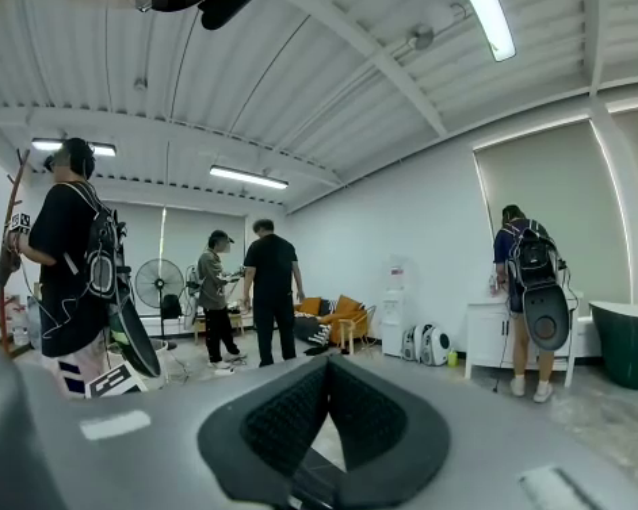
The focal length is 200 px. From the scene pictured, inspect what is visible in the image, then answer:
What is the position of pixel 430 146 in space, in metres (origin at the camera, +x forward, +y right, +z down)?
(2.435, 1.551, -1.529)

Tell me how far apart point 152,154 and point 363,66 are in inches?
120.83

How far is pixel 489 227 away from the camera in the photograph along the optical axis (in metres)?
1.914

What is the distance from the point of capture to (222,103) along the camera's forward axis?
177.4cm

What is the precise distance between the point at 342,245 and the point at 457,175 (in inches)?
85.02

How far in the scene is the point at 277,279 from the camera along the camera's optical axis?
1.927 meters

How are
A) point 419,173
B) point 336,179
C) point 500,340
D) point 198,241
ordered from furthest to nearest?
point 198,241
point 336,179
point 419,173
point 500,340

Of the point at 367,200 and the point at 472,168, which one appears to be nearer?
the point at 472,168

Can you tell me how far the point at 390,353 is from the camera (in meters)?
2.444

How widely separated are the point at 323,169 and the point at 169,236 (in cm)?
320.3

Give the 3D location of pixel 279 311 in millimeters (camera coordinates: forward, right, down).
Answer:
(1971, -391, 564)

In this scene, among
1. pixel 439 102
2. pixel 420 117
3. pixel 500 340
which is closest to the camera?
pixel 500 340

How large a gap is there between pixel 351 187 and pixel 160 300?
386.6 centimetres

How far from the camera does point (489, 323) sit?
57.25 inches

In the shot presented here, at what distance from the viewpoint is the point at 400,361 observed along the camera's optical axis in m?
2.230

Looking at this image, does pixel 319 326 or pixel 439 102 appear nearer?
pixel 439 102

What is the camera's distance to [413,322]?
8.299 ft

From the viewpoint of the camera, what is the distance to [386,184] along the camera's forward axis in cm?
297.9

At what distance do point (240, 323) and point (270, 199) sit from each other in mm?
2822

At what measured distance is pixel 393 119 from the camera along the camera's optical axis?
213.8cm

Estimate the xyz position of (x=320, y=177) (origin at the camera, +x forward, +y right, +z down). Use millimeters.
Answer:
(3267, 16, -1287)

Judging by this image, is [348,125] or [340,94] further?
[348,125]

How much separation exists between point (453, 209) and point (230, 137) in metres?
2.995
